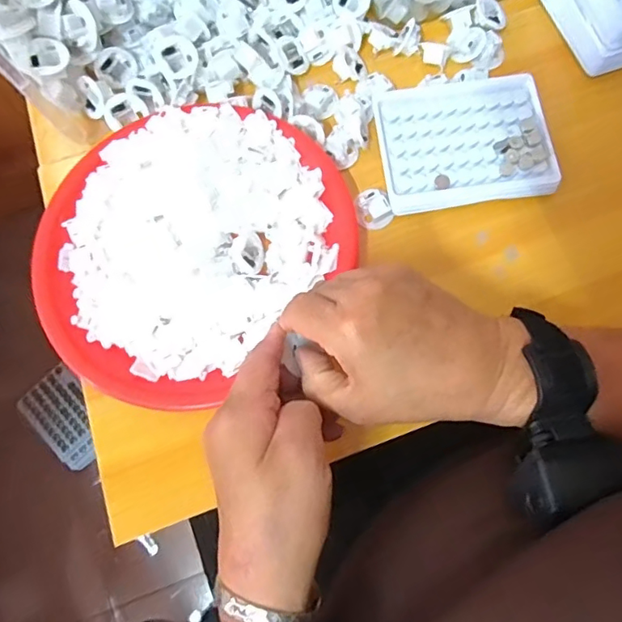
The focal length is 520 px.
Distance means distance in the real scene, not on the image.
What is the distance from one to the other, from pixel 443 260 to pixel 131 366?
23.6 centimetres

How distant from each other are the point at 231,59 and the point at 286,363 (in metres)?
0.265

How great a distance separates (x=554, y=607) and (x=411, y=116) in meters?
0.333

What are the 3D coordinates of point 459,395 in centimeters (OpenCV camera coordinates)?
(7.7, 4.4, 27.0)

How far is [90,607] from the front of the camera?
0.837m

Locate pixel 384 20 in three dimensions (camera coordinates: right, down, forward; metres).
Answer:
(0.064, -0.252, 0.429)

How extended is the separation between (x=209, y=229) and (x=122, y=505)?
0.198 metres

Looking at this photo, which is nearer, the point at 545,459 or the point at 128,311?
the point at 545,459

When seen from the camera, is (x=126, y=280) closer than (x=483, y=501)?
No

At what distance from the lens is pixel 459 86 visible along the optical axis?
0.403 metres

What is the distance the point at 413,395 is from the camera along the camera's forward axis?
26.9 centimetres

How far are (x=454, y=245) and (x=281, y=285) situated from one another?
13.5 centimetres

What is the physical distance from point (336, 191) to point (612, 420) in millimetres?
237

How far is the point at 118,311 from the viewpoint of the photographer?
0.392 m

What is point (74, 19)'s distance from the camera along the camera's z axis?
389 mm

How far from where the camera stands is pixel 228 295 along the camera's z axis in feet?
1.270

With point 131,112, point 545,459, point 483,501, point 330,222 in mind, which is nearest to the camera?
point 545,459

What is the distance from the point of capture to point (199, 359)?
38.1 cm

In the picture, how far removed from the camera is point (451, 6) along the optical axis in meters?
0.429

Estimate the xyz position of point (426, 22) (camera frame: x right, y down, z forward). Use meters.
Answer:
(0.103, -0.258, 0.440)

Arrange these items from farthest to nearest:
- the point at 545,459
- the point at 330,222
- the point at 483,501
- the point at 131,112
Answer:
the point at 131,112
the point at 330,222
the point at 483,501
the point at 545,459

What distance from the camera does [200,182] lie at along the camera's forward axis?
15.47 inches

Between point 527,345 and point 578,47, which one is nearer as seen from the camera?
point 527,345
